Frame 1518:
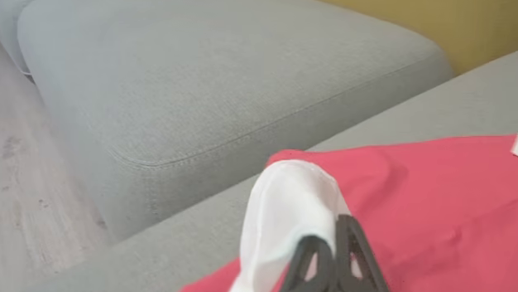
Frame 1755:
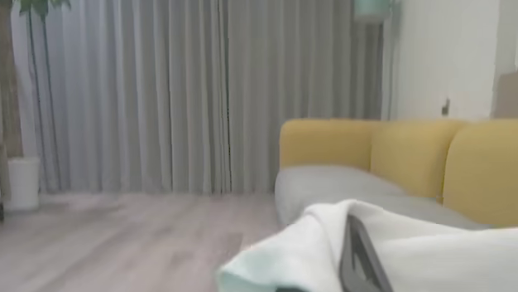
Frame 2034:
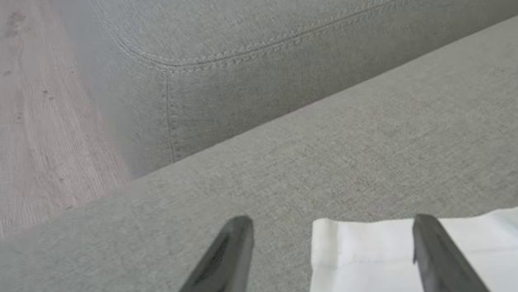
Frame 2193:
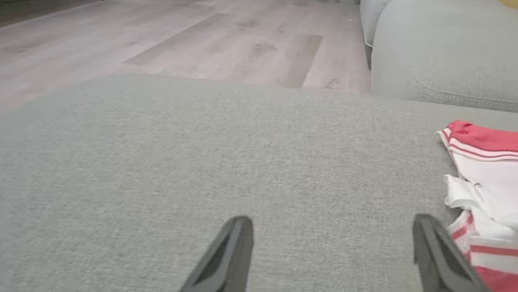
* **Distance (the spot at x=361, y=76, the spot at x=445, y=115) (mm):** 1393
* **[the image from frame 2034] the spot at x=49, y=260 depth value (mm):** 174
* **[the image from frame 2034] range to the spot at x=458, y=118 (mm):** 186
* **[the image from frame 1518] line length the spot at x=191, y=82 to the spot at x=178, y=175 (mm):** 155
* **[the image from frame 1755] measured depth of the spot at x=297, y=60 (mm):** 3628
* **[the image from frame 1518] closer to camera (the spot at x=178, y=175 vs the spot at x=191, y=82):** spot at x=178, y=175
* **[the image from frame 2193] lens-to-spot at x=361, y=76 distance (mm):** 1740
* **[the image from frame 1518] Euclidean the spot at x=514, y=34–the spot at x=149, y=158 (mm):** 610
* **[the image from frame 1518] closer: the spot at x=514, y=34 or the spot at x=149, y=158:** spot at x=149, y=158
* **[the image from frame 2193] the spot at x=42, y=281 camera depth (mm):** 211
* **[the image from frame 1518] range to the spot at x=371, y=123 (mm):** 414
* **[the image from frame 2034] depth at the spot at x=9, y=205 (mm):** 715
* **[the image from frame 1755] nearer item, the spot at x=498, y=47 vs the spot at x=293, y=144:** spot at x=498, y=47
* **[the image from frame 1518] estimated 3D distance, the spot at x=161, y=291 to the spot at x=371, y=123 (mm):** 265
